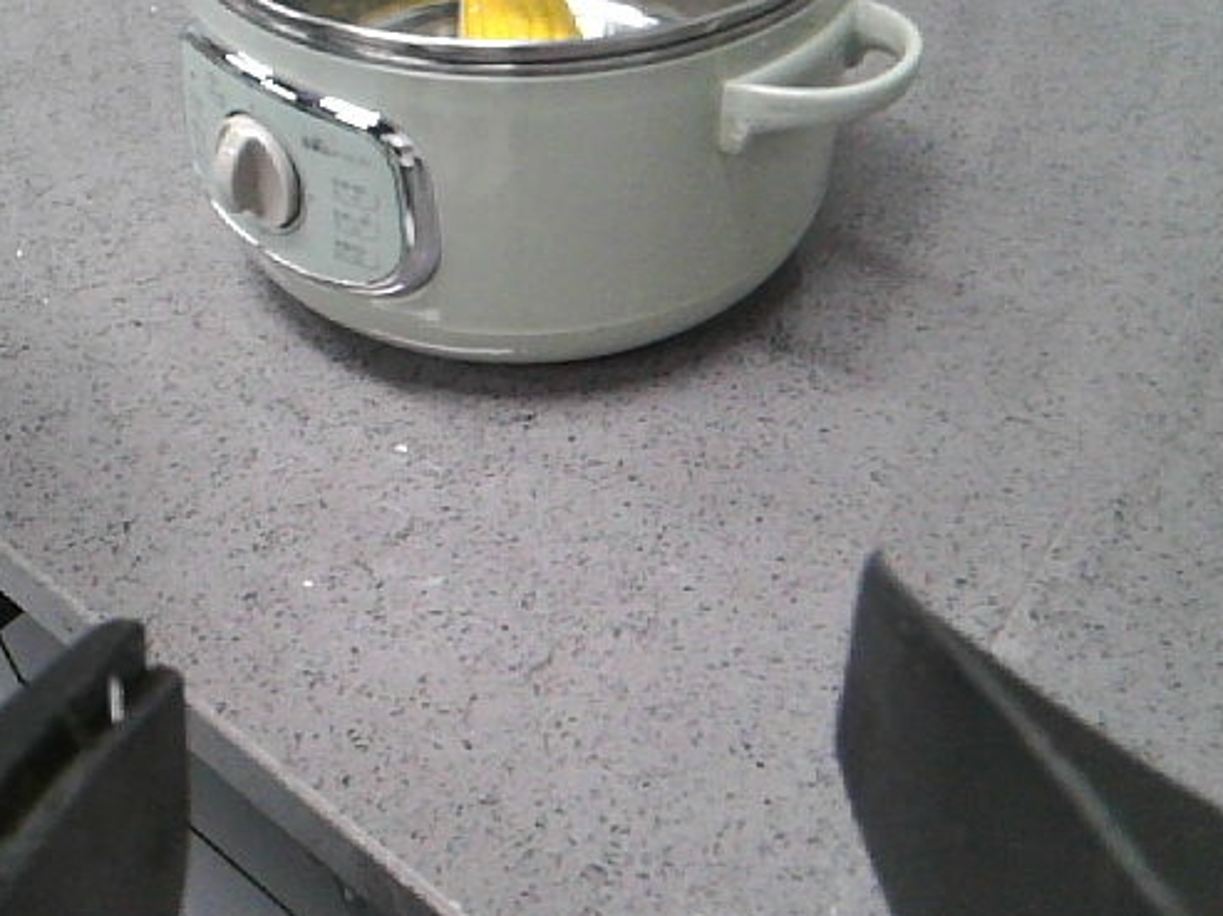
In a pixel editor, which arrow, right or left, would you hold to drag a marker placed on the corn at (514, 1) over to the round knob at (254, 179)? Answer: left
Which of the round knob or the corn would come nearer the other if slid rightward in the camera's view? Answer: the round knob
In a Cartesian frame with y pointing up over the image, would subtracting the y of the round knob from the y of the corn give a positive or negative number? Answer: positive
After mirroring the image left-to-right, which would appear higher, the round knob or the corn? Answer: the corn
